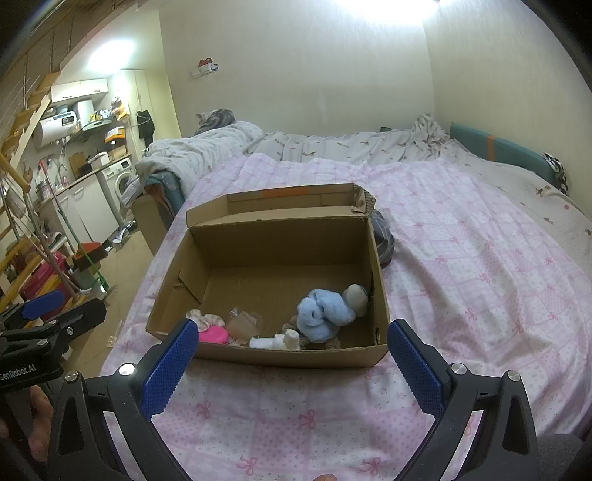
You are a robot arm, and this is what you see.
Could you work out the distance between the spot at <328, 276> and the spot at <208, 82> (inches)? Round it.
Answer:
Looks like 71 in.
How far does the spot at <136, 272> lie from the point of view of this shot (inches)? Round it.
Answer:
Maybe 55 in.
Range to the spot at <392, 157> (inches)? Round it.
Answer:
Close to 40 in.
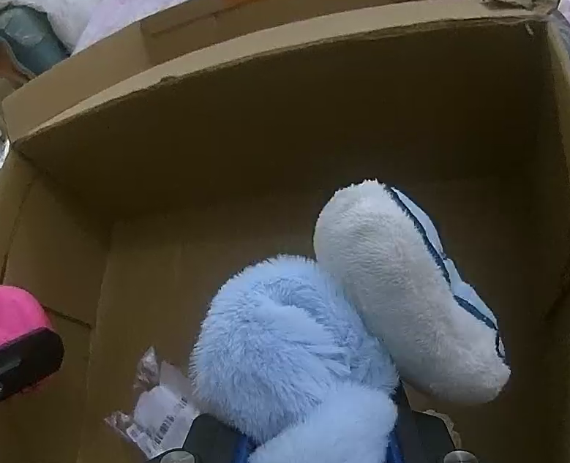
Could you work out the distance between the spot at <85, 289> and the spot at <58, 395> (inches)? Round it.
Answer:
Looks like 3 in.
How far does the spot at <79, 150> lie from the point of view of this shot (inches)? Round it.
Answer:
Maybe 9 in.
Range to the spot at <63, 139> (inches)? Round it.
Answer:
Close to 9 in.
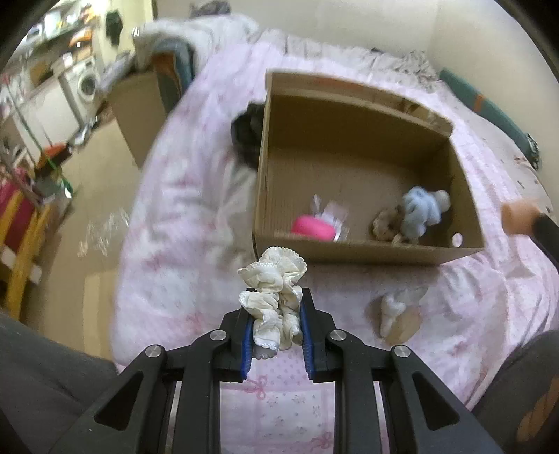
Could you work out the distance between the spot at <353, 109> and the spot at <429, 359> (inches)? Round it.
Answer:
Looks like 13 in.
How far does the spot at <251, 152> lie from the point of view of this shot (inches)? Round it.
Answer:
Maybe 12 in.
Range to the spot at <429, 359> (inches)? Round it.
Answer:
Close to 7 in.
